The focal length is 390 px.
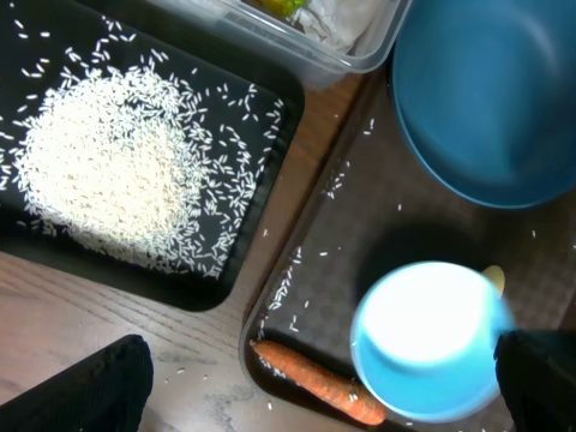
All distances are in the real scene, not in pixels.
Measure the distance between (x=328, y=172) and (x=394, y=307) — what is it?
127mm

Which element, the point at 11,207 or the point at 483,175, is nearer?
the point at 11,207

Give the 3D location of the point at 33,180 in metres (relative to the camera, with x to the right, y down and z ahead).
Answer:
(-0.186, -0.026, 0.301)

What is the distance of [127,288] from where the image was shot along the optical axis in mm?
302

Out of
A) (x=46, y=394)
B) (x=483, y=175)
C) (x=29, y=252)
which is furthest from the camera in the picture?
(x=483, y=175)

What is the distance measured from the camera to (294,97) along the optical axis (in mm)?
318

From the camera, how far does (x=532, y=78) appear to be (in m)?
0.34

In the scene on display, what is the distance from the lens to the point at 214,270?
32.1 cm

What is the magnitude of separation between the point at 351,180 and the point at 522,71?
7.57 inches

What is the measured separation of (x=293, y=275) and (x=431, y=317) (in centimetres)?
12.4

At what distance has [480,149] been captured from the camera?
33.9cm

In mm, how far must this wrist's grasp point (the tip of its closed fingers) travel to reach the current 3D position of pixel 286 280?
233

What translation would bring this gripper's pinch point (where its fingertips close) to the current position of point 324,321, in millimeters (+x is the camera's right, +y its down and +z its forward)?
(25, 56, 238)

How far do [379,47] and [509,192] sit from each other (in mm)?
180

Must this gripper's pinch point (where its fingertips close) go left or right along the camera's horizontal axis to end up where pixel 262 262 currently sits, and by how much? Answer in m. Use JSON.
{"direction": "left", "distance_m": 0.028}

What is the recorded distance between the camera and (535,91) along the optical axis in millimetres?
340

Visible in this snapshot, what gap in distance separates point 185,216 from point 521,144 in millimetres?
303

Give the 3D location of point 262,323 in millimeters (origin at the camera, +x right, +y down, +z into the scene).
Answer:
(-21, 89, 326)

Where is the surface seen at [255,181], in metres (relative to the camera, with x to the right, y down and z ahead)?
(-0.026, -0.028, 0.320)

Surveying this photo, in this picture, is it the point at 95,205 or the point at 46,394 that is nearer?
the point at 46,394

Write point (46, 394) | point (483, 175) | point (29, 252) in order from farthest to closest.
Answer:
point (483, 175) > point (29, 252) > point (46, 394)

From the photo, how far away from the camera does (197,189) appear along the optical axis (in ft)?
1.03

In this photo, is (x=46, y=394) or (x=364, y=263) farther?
(x=364, y=263)

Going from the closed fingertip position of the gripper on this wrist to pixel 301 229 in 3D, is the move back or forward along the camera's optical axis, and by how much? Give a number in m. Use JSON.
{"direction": "forward", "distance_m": 0.232}

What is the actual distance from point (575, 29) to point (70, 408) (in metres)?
0.42

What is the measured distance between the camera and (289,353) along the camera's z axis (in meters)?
0.32

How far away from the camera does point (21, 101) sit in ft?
0.97
